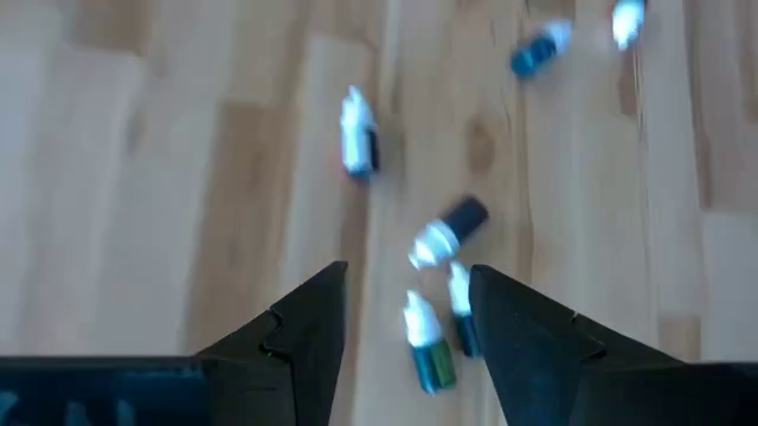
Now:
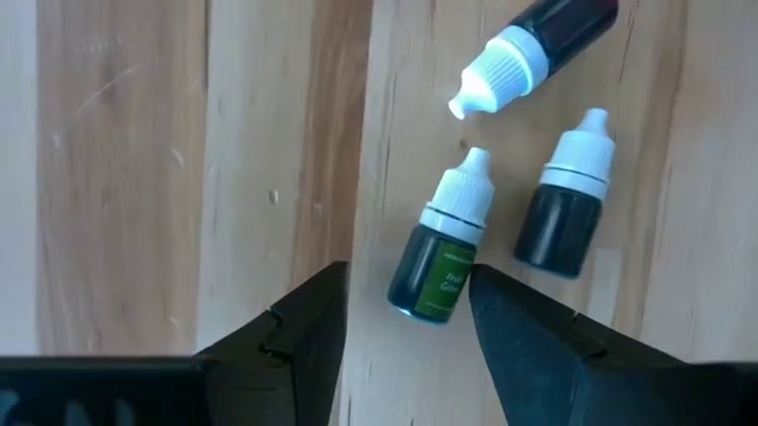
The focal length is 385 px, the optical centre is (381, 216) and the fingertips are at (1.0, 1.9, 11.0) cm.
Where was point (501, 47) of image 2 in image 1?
[432, 230]
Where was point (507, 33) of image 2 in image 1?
[434, 222]
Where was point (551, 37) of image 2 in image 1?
[455, 224]
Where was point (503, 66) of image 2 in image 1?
[435, 241]
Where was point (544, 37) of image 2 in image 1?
[451, 224]
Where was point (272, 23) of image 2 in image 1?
[322, 223]
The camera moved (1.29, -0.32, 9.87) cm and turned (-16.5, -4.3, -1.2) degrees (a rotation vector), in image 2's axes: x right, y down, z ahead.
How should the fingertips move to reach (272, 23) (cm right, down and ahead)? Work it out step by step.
Same point in image 1: (322, 223)
Lens distortion: small
Corrected for the turn = (322, 223) rotated by (16.5, 4.3, 1.2) degrees = (351, 109)
Disparity in y = 109 − 23 = 86 px
Pixels from centre = 109 − 216 = -107 px
Depth = (focal length × move down − pixels from centre × move ahead) ÷ disparity = (385 × (-0.32) − (-107) × 9.87) ÷ 86 = (-123.2 − (-1056.09)) ÷ 86 = 932.89 ÷ 86 = 10.8 cm
Right of the camera = (x − centre x) × depth ÷ focal length = (272 − 381) × 10.8 ÷ 385 = -3.1 cm
Down from the camera = (y − centre y) × depth ÷ focal length = (23 − 216) × 10.8 ÷ 385 = -5.4 cm
From the fingertips = (right, down, depth) − fingertips = (-3.1, -5.4, 10.8) − (1.0, 1.9, 11.0) = (-4.1, -7.3, -0.2) cm
Would closing now pinch that exact spot? no
